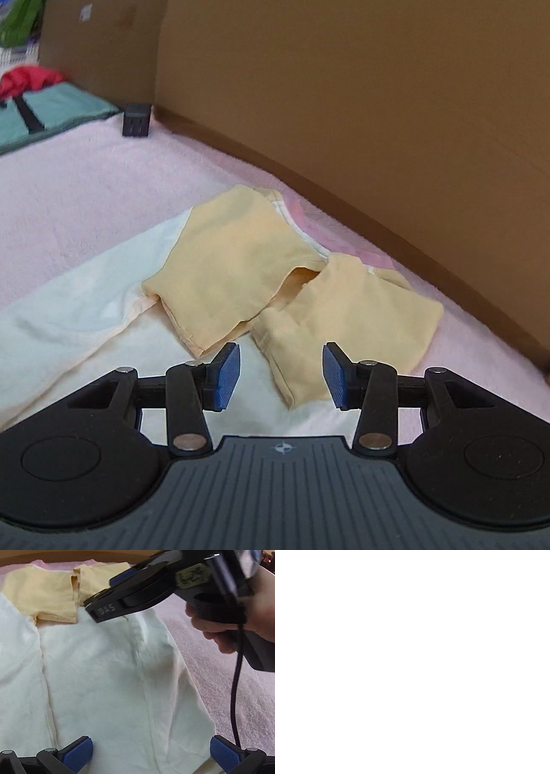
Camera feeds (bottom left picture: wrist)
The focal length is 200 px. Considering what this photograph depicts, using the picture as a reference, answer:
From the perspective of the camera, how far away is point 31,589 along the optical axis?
27.5 cm

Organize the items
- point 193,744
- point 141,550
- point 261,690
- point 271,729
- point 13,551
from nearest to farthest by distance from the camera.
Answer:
point 193,744
point 271,729
point 261,690
point 13,551
point 141,550

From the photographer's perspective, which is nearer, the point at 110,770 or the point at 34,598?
the point at 110,770

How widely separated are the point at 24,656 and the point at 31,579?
7.09 inches

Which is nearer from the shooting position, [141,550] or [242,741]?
[242,741]

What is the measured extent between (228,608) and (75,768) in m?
0.14

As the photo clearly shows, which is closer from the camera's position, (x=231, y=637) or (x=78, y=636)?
(x=231, y=637)

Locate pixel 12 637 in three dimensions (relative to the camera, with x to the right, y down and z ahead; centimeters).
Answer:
(-14.3, -3.3, 19.8)

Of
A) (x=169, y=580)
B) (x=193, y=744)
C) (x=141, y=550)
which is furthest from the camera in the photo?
(x=141, y=550)

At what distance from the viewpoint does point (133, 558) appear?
1.370ft

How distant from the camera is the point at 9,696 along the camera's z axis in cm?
15.3

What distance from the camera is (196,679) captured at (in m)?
0.23

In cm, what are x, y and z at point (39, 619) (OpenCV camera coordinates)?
(-12.4, -5.7, 22.9)

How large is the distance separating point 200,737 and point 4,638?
0.24m

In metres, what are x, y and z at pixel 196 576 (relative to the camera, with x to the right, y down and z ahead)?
(0.039, -0.060, 0.125)

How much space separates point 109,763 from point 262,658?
0.16 m

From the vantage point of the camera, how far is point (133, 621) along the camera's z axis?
0.26 metres

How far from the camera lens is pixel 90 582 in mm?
315

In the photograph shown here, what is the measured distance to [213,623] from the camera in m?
0.16

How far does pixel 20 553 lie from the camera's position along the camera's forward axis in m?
0.31

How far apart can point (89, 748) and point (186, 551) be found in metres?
0.15

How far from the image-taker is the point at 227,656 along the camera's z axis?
0.28 m

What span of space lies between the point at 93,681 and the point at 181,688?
0.09 metres
